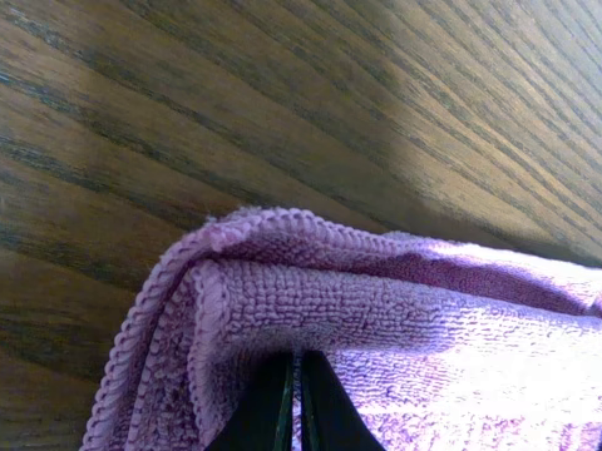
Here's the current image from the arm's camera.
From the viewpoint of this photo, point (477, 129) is 128 mm away.
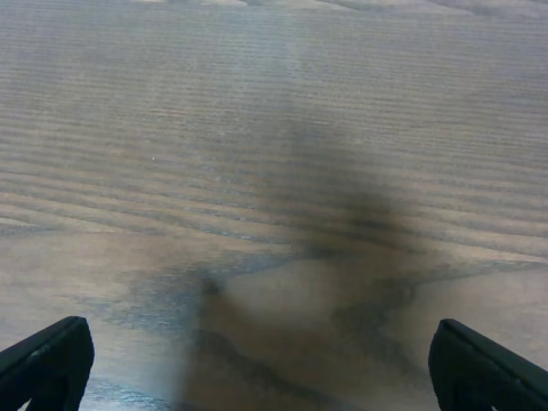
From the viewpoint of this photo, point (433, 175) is 206 mm away.
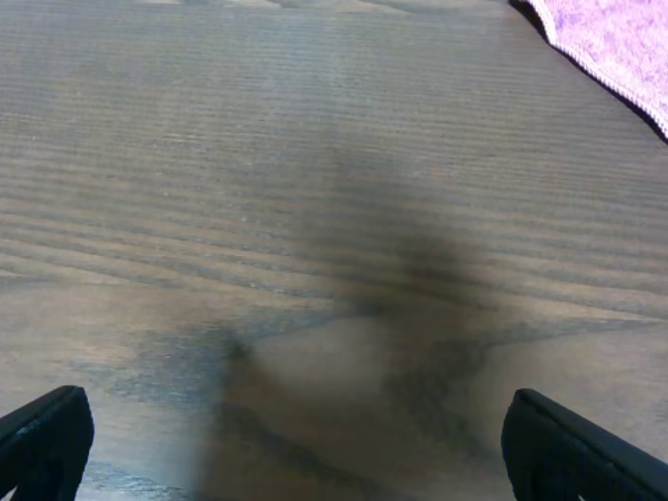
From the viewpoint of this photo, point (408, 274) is 194 mm away.
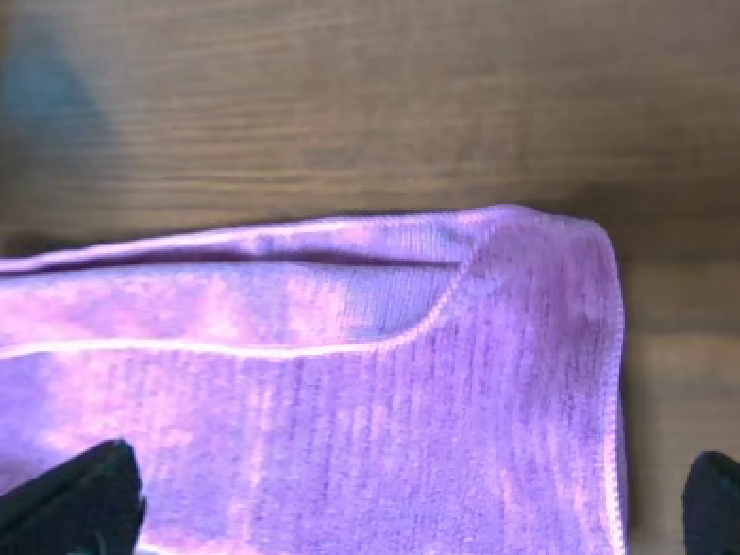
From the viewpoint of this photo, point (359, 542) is 220 mm away.
